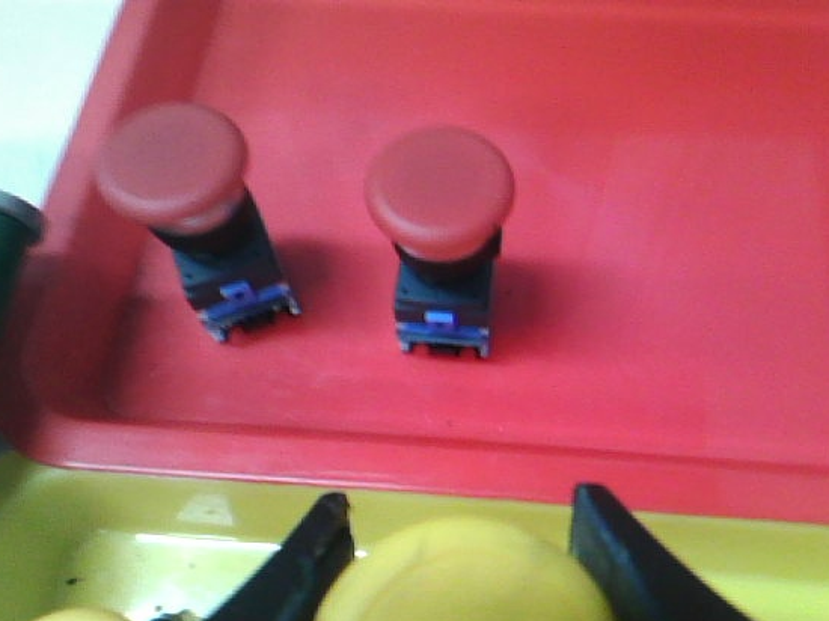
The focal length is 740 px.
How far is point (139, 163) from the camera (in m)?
0.190
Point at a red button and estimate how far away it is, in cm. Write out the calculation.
Pixel: (439, 189)
Edge pixels: (395, 242), (483, 137)
Size in pixels = √((483 − 395)² + (242 − 137)²) = 137 px
Physical size ≈ 3.7 cm
Depth = focal length × physical size ÷ size in pixels = 740 × 3.7 ÷ 137 = 20.0 cm
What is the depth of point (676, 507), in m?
0.200
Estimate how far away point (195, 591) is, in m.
0.219
